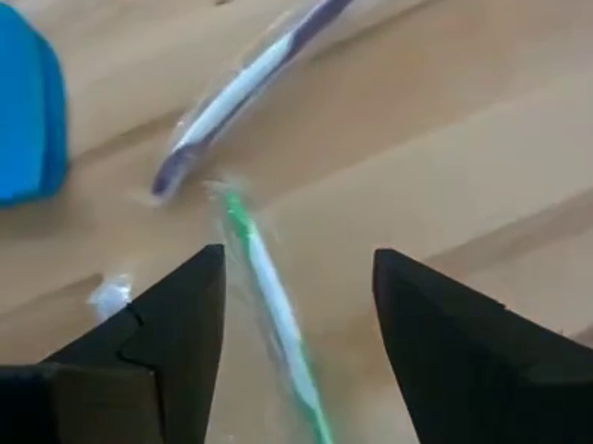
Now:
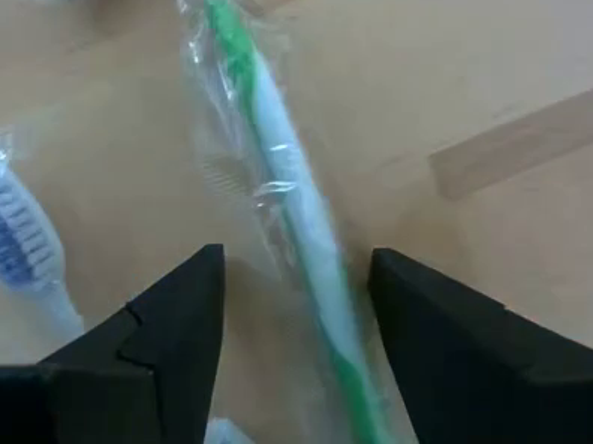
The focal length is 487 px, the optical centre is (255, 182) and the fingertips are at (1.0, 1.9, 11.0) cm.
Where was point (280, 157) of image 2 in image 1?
[265, 286]
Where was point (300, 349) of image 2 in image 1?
[276, 396]
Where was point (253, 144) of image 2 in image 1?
[249, 277]
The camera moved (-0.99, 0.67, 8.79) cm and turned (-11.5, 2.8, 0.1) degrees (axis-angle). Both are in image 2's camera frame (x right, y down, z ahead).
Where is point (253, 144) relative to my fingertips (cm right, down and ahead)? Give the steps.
Match in image 1: (249, 277)
Lens distortion: small
With the camera's turn undone = (249, 277) rotated by (11.5, -2.8, -0.1) degrees = (225, 178)
Shift in y = 178 − 144 = 34 px
Pixels from centre = 178 − 182 = -4 px
Depth = (focal length × move down − pixels from centre × move ahead) / shift = (487 × 0.67 − (-4) × 8.79) / 34 = (326.29 − (-35.16)) / 34 = 361.45 / 34 = 10.6 cm
Right of the camera = (x − centre x) × depth / focal length = (253 − 255) × 10.6 / 487 = 0.0 cm
Down from the camera = (y − centre y) × depth / focal length = (144 − 182) × 10.6 / 487 = -0.8 cm
From the fingertips = (right, down, depth) − fingertips = (0.0, -0.8, 10.6) − (1.0, 1.9, 11.0) = (-1.0, -2.7, -0.4) cm
Between the fingers? no
